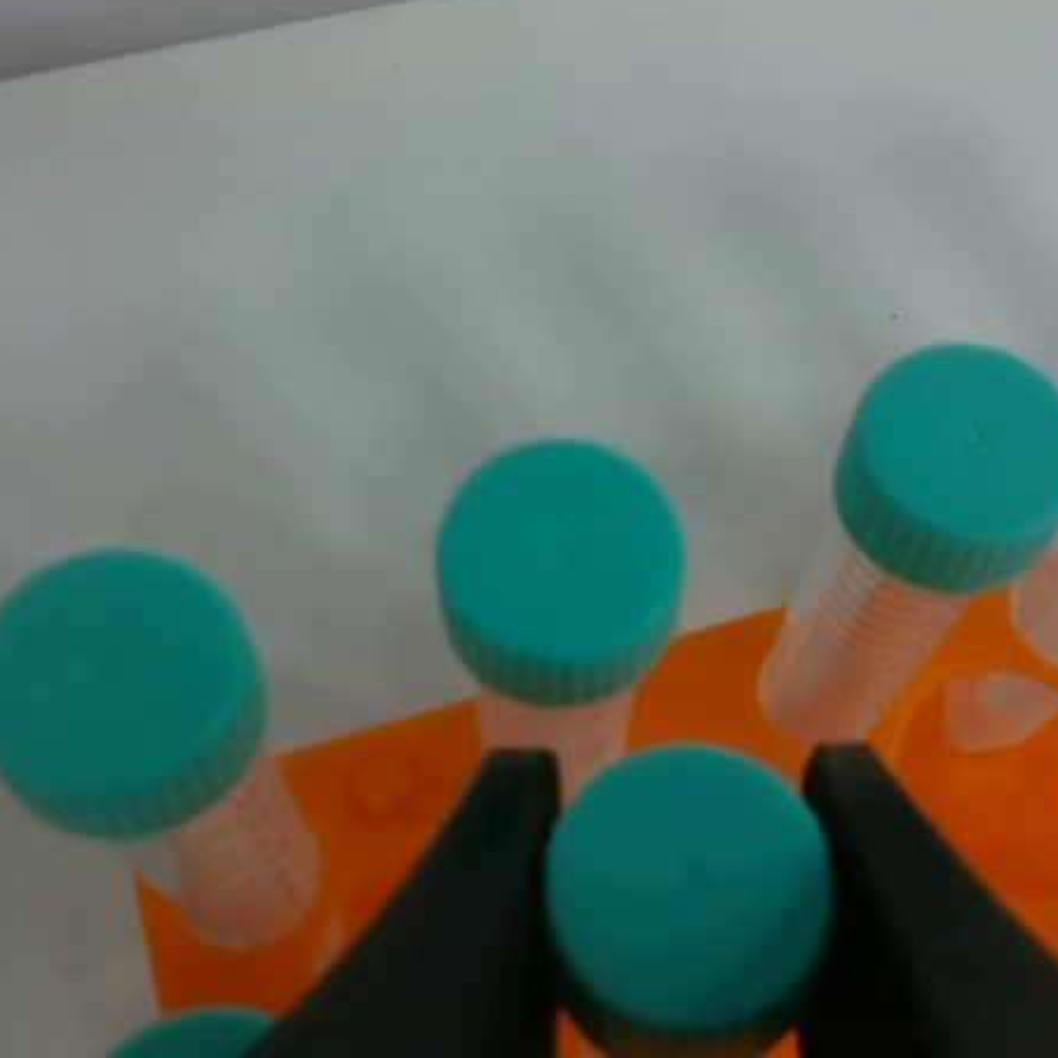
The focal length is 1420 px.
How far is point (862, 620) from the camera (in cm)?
15.0
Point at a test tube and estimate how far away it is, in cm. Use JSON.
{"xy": [690, 890], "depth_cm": 9.6}
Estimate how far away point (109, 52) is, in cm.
29.6
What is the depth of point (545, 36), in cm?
30.5
